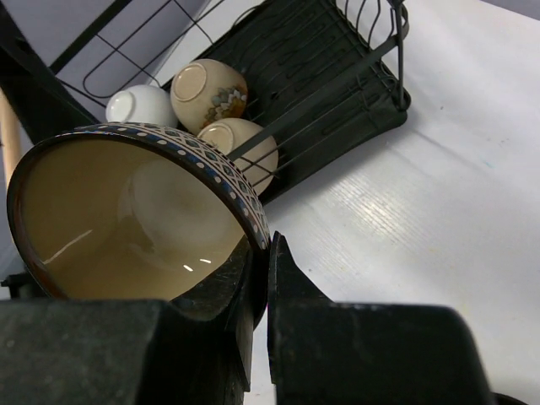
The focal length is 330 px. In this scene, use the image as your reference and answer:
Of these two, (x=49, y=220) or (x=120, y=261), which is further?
(x=120, y=261)

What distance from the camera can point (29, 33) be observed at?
0.54 metres

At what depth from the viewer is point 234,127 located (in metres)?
0.41

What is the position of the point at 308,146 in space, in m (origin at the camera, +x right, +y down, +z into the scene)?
(0.043, -0.074, 0.458)

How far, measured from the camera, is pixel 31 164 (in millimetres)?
124

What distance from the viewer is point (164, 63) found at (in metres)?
0.63

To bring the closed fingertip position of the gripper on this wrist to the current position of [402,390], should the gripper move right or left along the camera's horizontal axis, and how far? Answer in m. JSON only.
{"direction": "right", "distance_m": 0.016}

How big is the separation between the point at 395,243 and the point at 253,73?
337 millimetres

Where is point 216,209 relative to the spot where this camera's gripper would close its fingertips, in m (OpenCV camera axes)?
(-0.026, -0.014, 0.025)

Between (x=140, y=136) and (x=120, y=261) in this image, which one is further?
(x=120, y=261)

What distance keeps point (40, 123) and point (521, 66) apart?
0.49 meters

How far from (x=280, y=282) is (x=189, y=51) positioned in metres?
0.61

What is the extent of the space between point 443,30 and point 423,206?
24.2 centimetres

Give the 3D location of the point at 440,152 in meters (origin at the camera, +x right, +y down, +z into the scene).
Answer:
(0.204, -0.060, 0.410)

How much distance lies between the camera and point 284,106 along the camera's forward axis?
49.3 centimetres

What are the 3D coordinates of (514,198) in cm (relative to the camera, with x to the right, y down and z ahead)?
(26.5, -0.2, 36.7)

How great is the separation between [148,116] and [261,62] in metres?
0.20

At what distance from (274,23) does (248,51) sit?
0.06 metres

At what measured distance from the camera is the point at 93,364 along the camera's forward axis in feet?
0.10

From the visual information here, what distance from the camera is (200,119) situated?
457mm

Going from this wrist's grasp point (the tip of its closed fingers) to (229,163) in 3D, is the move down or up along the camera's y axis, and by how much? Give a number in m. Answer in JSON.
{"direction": "up", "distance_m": 0.034}

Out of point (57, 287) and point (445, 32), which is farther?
point (445, 32)

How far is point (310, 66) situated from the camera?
1.597ft

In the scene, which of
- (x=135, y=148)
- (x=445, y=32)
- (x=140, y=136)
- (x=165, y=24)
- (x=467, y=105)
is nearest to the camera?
(x=140, y=136)

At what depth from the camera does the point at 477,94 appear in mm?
406

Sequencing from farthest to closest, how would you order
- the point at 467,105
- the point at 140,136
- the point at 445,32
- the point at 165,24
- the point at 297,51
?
the point at 165,24 > the point at 297,51 > the point at 445,32 > the point at 467,105 > the point at 140,136

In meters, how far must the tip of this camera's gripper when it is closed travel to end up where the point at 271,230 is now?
0.33
